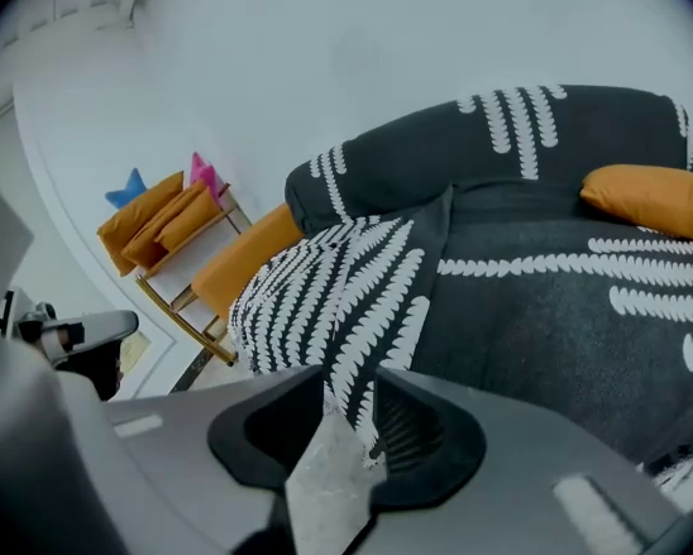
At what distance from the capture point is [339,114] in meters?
0.57

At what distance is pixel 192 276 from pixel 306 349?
3.778 ft

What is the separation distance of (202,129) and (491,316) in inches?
65.83

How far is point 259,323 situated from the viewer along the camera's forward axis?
45.7 centimetres

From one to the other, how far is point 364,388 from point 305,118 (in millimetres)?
914

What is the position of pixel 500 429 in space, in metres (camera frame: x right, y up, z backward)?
(0.042, -0.042, -0.036)

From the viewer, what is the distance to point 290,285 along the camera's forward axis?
475 mm

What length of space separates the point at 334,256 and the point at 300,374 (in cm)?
40.7

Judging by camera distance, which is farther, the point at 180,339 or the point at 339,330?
the point at 180,339

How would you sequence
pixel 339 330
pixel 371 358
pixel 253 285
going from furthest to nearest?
pixel 253 285
pixel 339 330
pixel 371 358

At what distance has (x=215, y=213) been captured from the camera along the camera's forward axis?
879 millimetres

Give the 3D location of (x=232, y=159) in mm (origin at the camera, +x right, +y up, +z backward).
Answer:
(-723, 740, -993)

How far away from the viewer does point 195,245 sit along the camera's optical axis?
3.395 ft

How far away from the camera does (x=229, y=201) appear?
104.1 centimetres

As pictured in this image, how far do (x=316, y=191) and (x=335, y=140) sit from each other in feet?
0.72

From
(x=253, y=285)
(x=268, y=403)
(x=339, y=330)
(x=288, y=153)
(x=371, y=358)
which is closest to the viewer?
(x=268, y=403)

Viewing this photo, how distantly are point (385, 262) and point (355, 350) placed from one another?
0.644 ft

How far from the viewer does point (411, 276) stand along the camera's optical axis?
324 millimetres

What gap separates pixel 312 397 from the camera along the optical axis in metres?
0.09

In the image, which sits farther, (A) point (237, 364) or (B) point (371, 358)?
(A) point (237, 364)

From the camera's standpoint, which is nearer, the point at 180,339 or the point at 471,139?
the point at 471,139

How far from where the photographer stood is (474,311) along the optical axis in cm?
22.8

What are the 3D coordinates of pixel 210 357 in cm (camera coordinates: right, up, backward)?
(-97.3, -57.1, -115.1)
